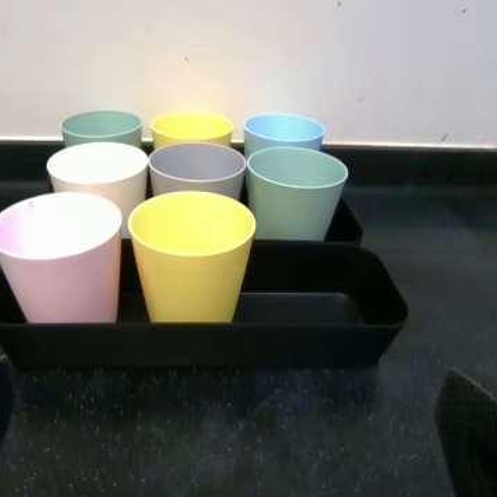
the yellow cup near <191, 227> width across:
6.2cm.
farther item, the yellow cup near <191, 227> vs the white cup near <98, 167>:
The white cup.
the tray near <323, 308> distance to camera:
33.1cm.
